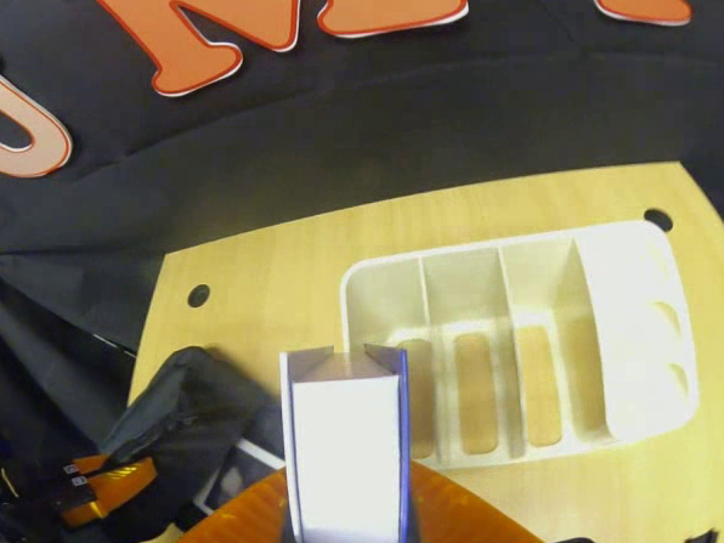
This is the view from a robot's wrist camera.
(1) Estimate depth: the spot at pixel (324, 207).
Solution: 70.6 cm
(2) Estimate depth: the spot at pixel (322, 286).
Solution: 64.8 cm
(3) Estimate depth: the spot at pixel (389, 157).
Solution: 57.9 cm
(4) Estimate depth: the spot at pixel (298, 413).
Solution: 9.2 cm
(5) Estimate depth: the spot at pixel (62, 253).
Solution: 74.1 cm
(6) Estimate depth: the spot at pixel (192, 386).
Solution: 51.3 cm
